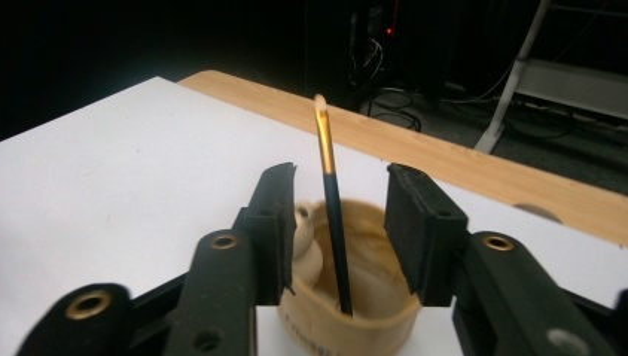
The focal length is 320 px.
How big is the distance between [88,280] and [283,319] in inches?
6.38

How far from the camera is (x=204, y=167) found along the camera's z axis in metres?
0.338

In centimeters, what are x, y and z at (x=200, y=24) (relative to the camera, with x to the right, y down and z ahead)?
(-40.0, -53.9, 112.9)

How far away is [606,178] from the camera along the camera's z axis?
1369 mm

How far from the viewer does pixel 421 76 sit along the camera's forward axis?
1.649m

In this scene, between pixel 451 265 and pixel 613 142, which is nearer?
pixel 451 265

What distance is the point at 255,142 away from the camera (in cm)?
36.9

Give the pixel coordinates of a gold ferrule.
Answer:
[326,143]

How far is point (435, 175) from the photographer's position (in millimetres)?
348

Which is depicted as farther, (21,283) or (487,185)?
(487,185)

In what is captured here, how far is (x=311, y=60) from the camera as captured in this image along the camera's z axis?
4.654 feet

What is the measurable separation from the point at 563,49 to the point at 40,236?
161.9 cm

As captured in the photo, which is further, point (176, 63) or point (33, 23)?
point (176, 63)

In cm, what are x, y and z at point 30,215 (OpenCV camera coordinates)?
(-26.1, 3.4, 29.3)

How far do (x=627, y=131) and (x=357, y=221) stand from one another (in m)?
2.063

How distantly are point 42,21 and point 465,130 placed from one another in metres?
1.681

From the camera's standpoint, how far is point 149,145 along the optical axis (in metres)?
0.373

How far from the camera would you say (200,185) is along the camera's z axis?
12.47 inches
